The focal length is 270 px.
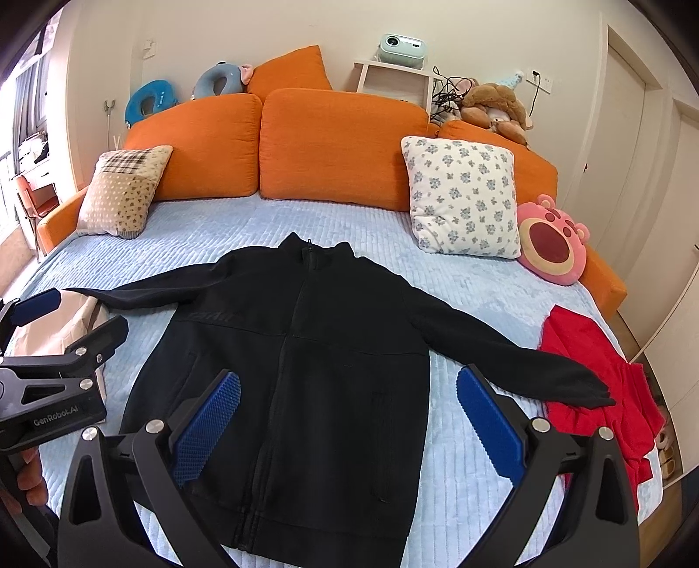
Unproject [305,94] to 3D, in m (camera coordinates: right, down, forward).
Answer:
(-0.147, -0.673, 0.735)

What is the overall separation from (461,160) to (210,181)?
0.876 meters

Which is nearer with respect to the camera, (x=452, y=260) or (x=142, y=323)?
(x=142, y=323)

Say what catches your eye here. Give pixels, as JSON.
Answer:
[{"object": "crumpled red garment", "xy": [616, 370]}]

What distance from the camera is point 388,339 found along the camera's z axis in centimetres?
46.4

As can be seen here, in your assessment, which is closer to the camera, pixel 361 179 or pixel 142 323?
pixel 142 323

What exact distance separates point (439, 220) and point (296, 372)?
0.612 m

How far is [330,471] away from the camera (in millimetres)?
294

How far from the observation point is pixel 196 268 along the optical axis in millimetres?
585

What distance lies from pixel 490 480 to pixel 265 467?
1.071ft

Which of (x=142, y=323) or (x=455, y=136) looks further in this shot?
(x=455, y=136)

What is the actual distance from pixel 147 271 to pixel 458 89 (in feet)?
4.317

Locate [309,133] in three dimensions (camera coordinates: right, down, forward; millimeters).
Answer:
(-134, -534, 794)

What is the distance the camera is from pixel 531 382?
15.65 inches

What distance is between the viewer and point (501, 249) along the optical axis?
0.784 meters

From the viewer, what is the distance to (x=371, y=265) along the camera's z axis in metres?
0.643

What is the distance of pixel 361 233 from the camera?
0.824 m

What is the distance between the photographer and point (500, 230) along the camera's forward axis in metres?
0.752
